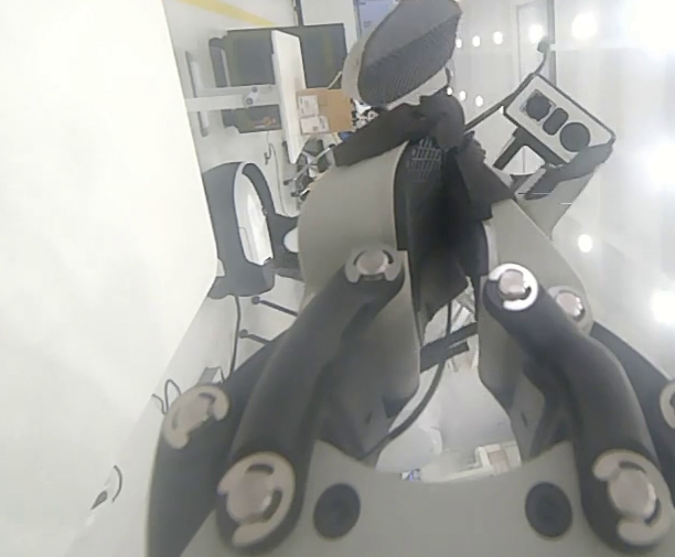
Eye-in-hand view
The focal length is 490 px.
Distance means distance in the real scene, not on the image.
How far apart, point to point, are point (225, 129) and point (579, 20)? Around 4.849 m.
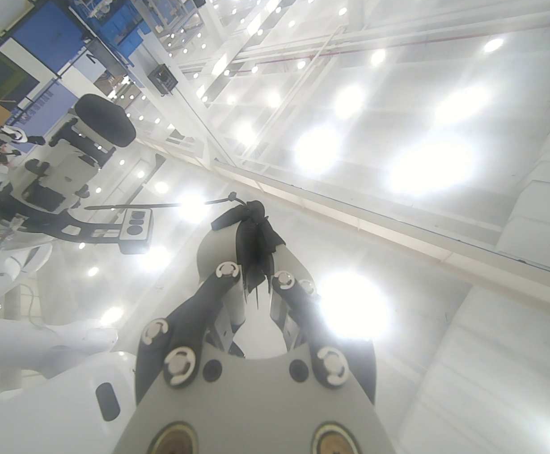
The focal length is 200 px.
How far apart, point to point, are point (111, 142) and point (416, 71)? Around 4.885 m.
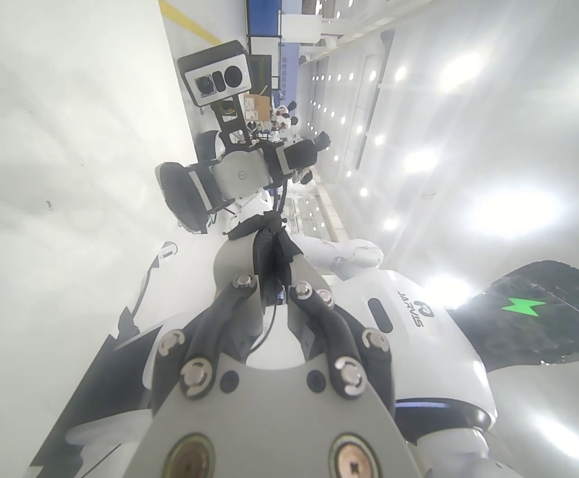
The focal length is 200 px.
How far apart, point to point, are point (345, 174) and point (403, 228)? Around 2.611 m.
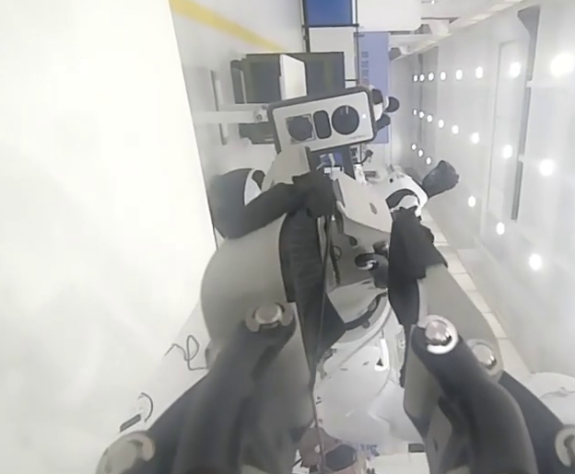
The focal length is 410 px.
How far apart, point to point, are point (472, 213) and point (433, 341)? Around 7.234 m.
